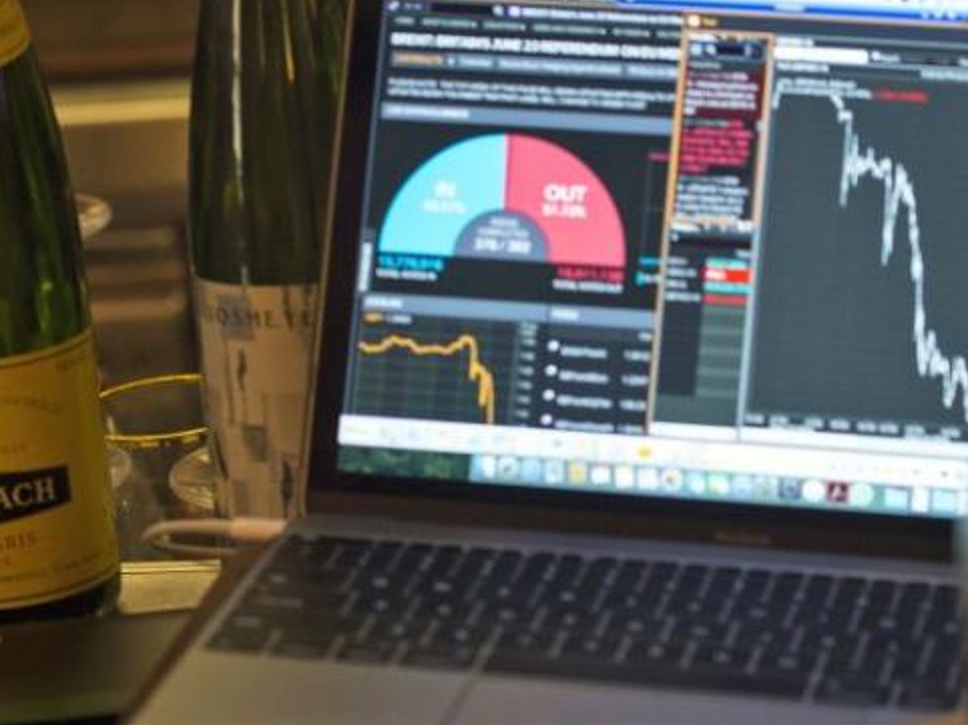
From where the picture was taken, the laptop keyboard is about 1.17 m away.
